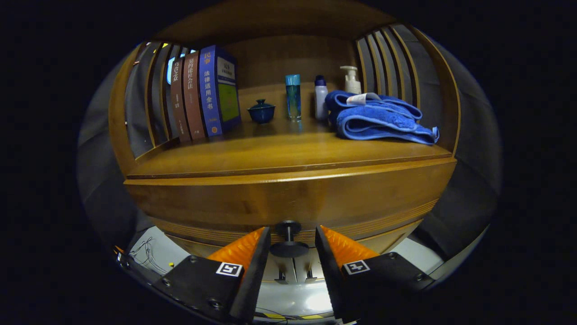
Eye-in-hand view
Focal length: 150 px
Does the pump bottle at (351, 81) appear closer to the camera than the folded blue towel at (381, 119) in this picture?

no

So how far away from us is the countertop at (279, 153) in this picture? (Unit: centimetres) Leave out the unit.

15.7

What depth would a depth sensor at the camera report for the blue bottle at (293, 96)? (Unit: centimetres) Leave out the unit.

32.2

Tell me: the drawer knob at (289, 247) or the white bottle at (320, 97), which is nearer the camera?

drawer knob

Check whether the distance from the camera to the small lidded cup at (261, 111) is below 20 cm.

no

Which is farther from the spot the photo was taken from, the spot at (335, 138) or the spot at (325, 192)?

spot at (335, 138)

